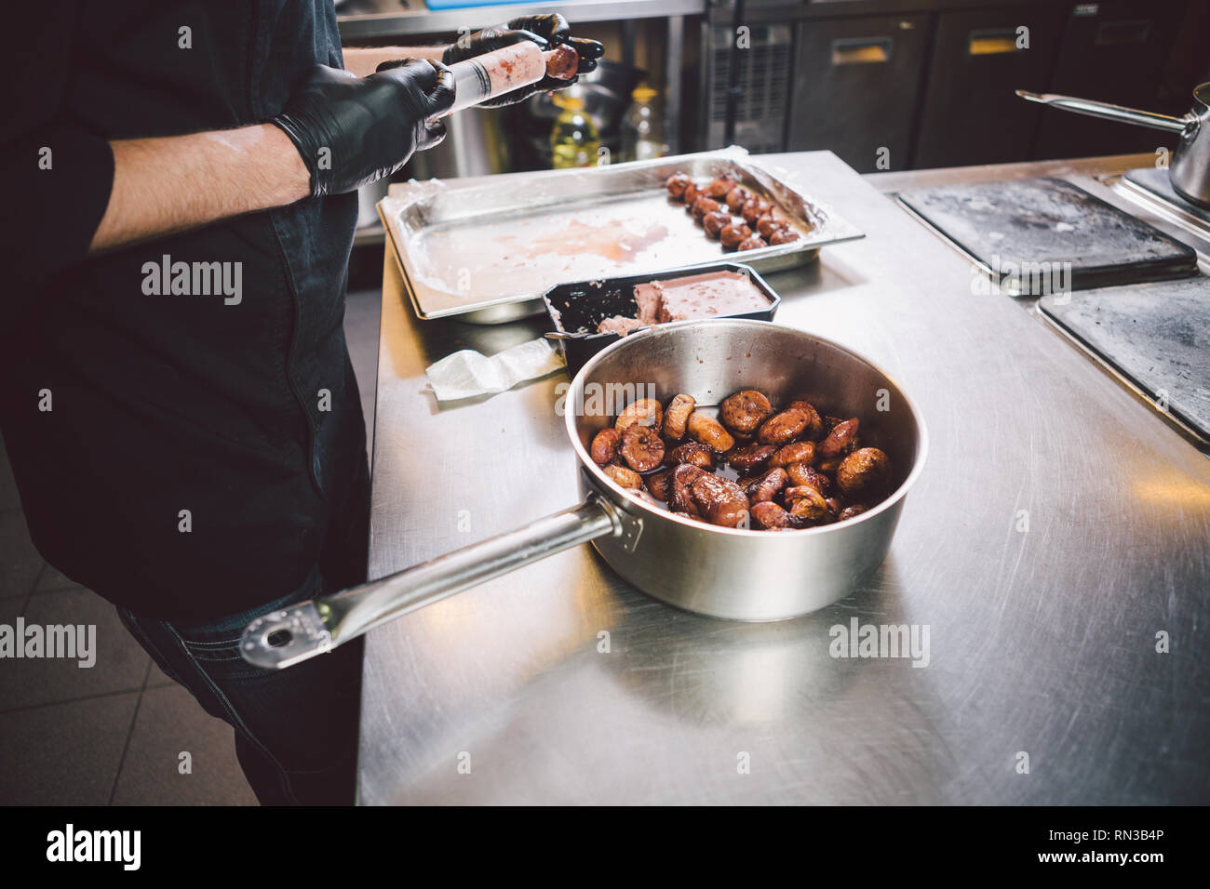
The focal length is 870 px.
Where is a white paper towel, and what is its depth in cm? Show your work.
Location: (491, 370)
Edges: (430, 382), (560, 356)
Span in pixels = sqrt((560 - 430)^2 + (382 - 356)^2) = 133 px
Real span ≈ 10.9 cm
Depth = focal length * real span / span in pixels = 870 * 10.9 / 133 = 71.3 cm
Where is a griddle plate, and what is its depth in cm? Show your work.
Location: (1052, 232)
Edges: (899, 197), (1194, 262)
Span in pixels = sqrt((1194 - 899)^2 + (262 - 197)^2) = 302 px
Real span ≈ 29.9 cm
Depth = focal length * real span / span in pixels = 870 * 29.9 / 302 = 86.1 cm
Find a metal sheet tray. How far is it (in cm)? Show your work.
Location: (577, 230)
Edges: (392, 248), (853, 226)
Span in pixels = sqrt((853 - 392)^2 + (248 - 226)^2) = 462 px
Real span ≈ 48.5 cm
Depth = focal length * real span / span in pixels = 870 * 48.5 / 462 = 91.3 cm
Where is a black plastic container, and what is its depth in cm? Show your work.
Location: (620, 301)
Edges: (552, 323), (762, 280)
Span in pixels = sqrt((762 - 552)^2 + (323 - 280)^2) = 214 px
Real span ≈ 17.7 cm
Depth = focal length * real span / span in pixels = 870 * 17.7 / 214 = 72.0 cm
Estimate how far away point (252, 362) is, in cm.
57.2
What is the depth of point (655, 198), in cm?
98.9
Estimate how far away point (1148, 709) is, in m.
0.47
